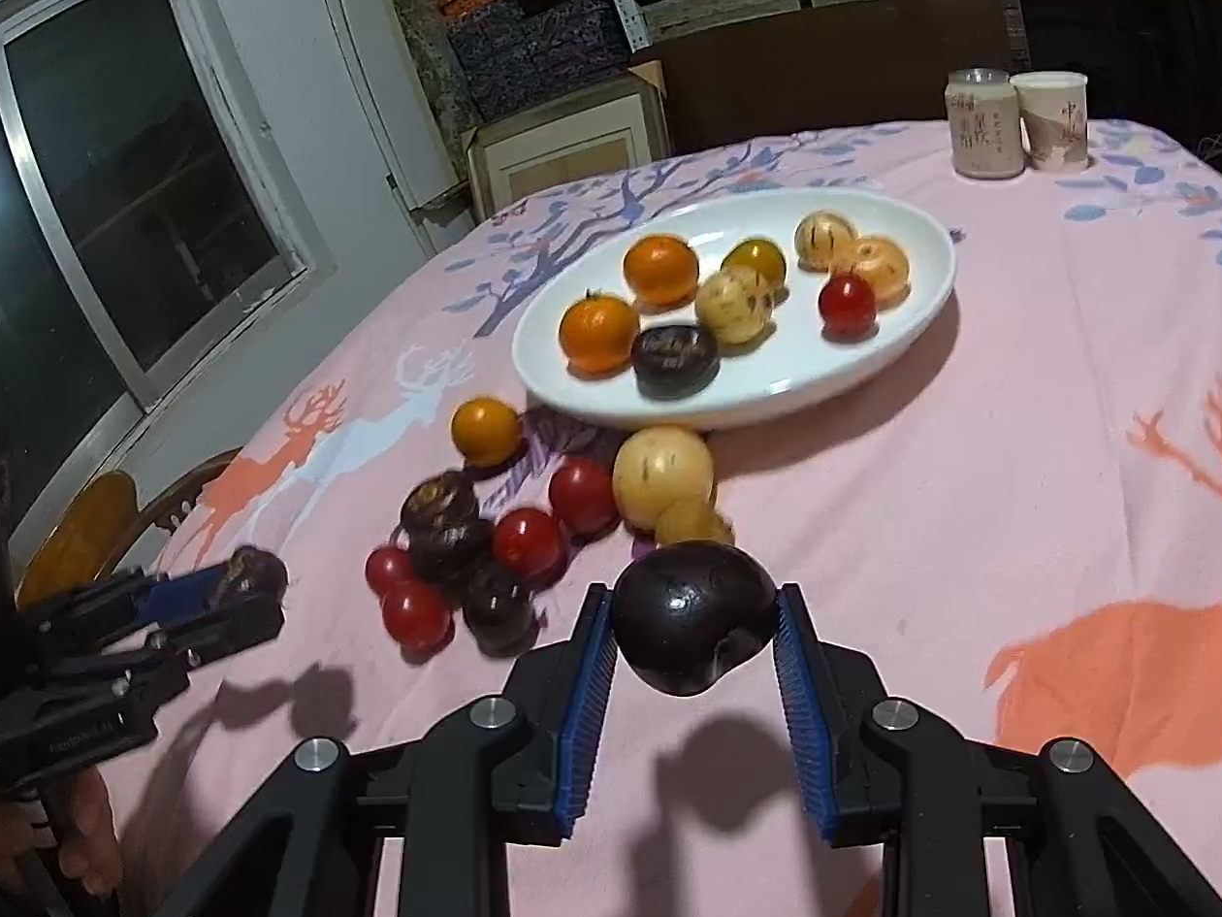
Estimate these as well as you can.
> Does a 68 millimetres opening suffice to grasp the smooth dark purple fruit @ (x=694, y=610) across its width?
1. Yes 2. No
1. Yes
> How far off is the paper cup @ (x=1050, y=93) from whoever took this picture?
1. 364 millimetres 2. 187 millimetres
1. 364 millimetres
